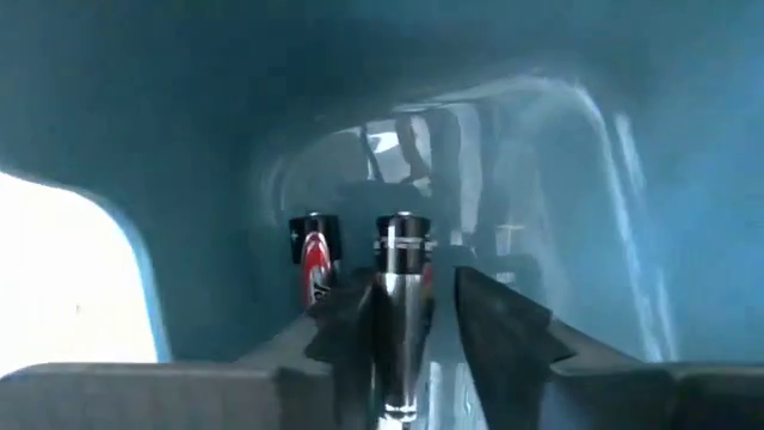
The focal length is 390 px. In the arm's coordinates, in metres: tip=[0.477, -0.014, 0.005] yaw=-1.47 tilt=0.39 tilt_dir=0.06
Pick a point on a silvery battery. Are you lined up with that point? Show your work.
Silvery battery: at (401, 298)
Going straight down, the gripper lands at: (420, 285)
Offset right in the picture ≈ -0.006 m
Offset up in the picture ≈ 0.000 m
Picture right, in the arm's axes = (cos(yaw), sin(yaw)) = (cos(-1.47), sin(-1.47)) = (0.101, -0.995)
Picture up, in the arm's axes = (-sin(yaw), cos(yaw)) = (0.995, 0.101)
Move = offset right × picture right + offset up × picture up = -0.006 × (0.101, -0.995) + 0.000 × (0.995, 0.101) = (-0.001, 0.006) m
New position = tip + move = (0.477, -0.014) + (-0.001, 0.006) = (0.476, -0.008) m
Length of the move = √((-0.001)² + 0.006²) = 0.006 m
Lined up (within 0.02 m)? 0.006 < 0.02, so yes
